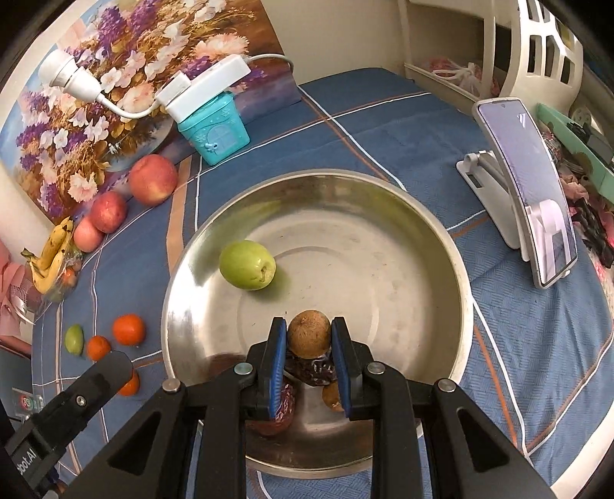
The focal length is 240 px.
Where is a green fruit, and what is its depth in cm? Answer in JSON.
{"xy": [246, 264], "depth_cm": 17.1}
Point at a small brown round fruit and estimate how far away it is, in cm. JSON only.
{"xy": [310, 328], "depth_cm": 11.6}
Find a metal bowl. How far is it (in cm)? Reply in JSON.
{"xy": [357, 250], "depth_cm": 18.8}
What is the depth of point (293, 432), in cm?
13.5
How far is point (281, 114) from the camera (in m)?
0.318
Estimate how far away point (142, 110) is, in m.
0.247
